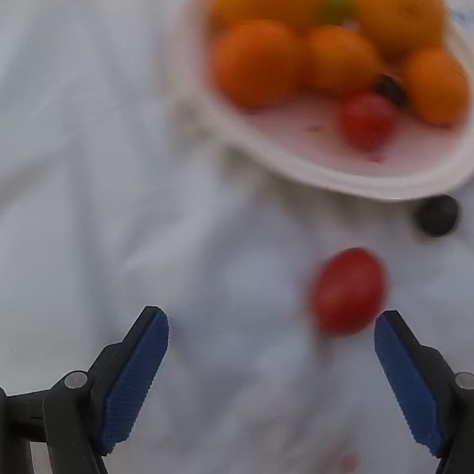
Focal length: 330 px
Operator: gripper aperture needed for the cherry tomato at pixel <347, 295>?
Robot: 31 millimetres
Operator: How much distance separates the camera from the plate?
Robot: 160 millimetres
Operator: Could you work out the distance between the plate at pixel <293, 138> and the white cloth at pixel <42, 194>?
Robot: 123 millimetres
